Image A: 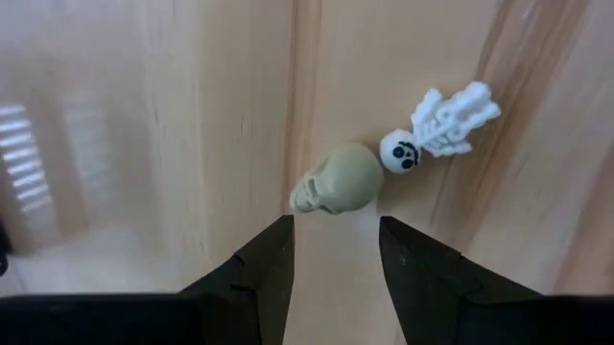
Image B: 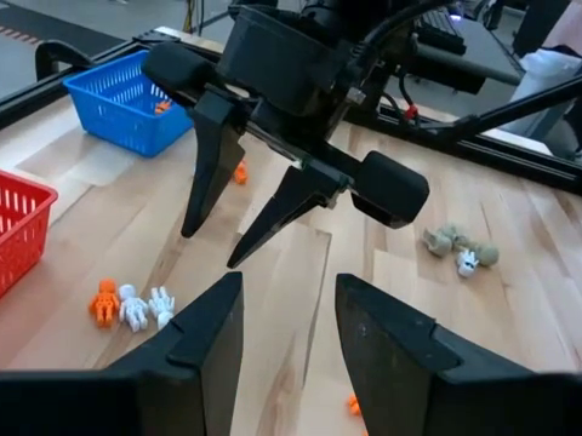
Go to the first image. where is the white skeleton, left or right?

right

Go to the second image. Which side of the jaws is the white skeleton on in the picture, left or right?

left

